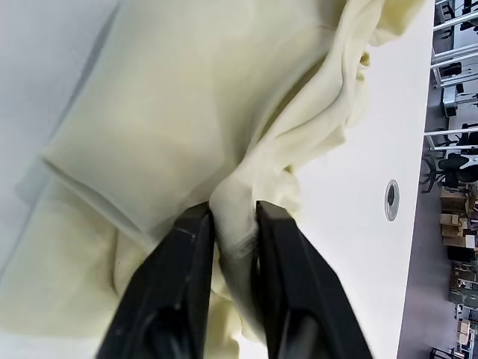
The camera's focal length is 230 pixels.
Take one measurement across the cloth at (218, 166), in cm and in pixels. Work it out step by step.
True size ≈ 12.6 cm
Opposite edges: (76, 100), (298, 204)
Apparent size = √((298 − 76)² + (204 − 100)²) = 245 px
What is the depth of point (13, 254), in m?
0.08
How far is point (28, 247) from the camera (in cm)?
8.1
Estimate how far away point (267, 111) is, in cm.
11.2
